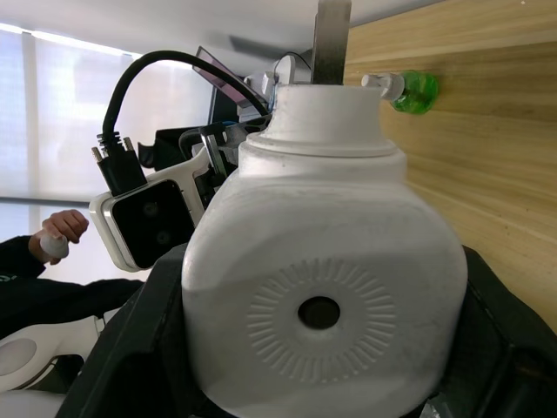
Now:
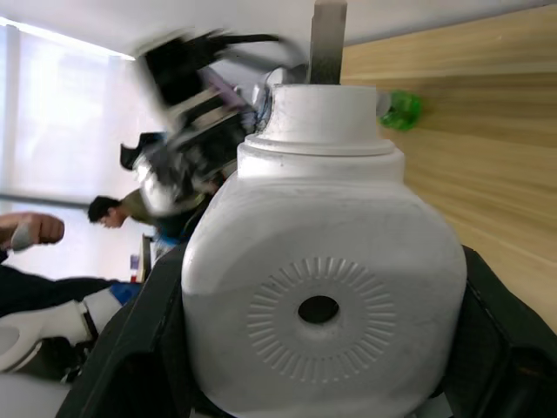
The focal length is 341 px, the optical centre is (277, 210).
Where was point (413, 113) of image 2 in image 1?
[429, 94]
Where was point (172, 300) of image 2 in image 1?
on the gripper
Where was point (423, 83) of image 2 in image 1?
[438, 60]
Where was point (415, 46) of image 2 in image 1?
[429, 21]
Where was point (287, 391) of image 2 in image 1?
moved
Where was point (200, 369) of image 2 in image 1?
on the gripper
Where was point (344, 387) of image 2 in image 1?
moved
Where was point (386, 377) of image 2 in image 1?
moved
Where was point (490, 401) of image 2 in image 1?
on the gripper
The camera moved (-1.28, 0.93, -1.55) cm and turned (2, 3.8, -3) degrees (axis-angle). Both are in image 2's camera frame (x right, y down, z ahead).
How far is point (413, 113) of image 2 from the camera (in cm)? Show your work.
In image 1: (429, 94)
Lens distortion: small
With the camera's turn undone = (429, 94) rotated by (-2, -3.8, 3) degrees = (406, 117)
Disparity in x = 406 - 413 = -7 px, too small to triangulate
Estimated depth: about 39.2 cm
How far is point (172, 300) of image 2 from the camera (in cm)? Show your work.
In image 1: it moves with the camera, so can't triangulate
Estimated depth: about 6.8 cm
